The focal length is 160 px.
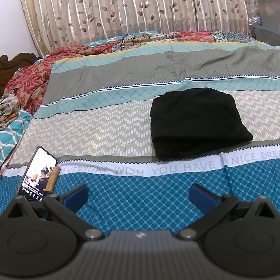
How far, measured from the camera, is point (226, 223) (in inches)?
2.27

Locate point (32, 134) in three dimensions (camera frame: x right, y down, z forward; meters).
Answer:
(-0.450, -0.026, 0.562)

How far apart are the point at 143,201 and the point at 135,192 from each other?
24 millimetres

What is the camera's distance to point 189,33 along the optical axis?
0.793 meters

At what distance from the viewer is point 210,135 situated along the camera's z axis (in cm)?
29.4

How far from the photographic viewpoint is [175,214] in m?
0.242

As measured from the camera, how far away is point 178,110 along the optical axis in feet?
1.172

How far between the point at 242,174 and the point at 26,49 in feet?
5.508

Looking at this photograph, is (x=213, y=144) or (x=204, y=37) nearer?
(x=213, y=144)

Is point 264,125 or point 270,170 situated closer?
point 270,170

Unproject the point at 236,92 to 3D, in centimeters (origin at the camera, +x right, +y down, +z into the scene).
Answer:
(33.9, -17.3, 47.5)

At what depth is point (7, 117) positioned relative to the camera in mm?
578

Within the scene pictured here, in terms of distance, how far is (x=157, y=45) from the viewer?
0.707 m

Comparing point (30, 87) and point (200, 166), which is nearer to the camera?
point (200, 166)

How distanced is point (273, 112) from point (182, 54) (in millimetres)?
458

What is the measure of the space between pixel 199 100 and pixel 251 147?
0.164m

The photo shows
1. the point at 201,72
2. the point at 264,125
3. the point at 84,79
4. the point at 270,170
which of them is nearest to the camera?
the point at 270,170

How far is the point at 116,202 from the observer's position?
0.931 feet

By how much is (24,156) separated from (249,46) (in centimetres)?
108.7

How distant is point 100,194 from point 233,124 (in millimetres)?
320

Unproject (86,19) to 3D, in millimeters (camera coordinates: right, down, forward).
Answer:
(-438, -1003, 983)

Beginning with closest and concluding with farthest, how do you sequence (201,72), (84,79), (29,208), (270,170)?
(29,208)
(270,170)
(201,72)
(84,79)

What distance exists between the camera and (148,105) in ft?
1.703
